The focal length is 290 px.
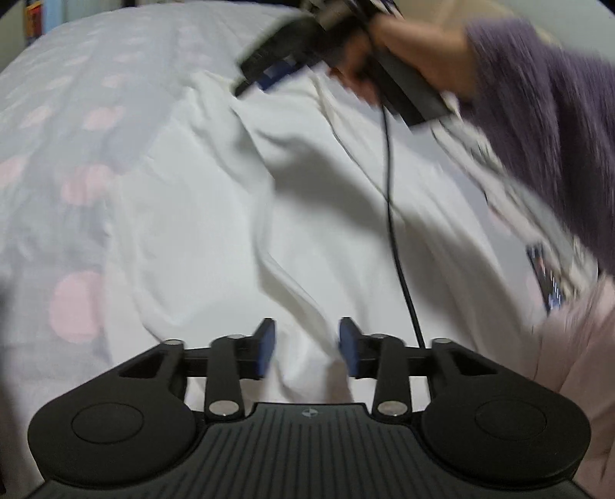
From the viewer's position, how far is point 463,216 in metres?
0.441

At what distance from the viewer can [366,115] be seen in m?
0.525

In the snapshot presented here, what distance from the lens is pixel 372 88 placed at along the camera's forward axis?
226 millimetres

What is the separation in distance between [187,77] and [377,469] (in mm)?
594

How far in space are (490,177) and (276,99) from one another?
0.489m

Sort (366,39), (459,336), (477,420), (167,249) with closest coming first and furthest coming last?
1. (477,420)
2. (366,39)
3. (167,249)
4. (459,336)

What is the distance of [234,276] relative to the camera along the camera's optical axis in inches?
10.14

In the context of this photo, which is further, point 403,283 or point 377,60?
point 403,283

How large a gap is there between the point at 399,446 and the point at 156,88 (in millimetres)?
560

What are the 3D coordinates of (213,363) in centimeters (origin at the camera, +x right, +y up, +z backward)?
(-3.2, -3.5, -8.6)

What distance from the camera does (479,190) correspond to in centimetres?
52.1

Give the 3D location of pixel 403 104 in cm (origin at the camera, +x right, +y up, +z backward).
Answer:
(7.9, 13.0, -21.2)

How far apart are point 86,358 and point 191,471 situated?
0.221 metres

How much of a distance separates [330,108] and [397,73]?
32.5 cm

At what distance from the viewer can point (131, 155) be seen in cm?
29.5

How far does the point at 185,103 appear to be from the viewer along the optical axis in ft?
1.245

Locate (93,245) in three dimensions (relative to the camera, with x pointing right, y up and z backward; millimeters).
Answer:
(-215, 10, -224)

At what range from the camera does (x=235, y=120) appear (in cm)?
38.5

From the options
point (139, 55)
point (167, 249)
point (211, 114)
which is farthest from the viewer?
point (139, 55)

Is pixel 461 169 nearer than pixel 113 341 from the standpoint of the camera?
No

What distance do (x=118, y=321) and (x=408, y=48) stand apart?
1.087 feet

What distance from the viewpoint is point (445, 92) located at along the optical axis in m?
0.198

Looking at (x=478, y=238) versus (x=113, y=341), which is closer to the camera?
(x=113, y=341)
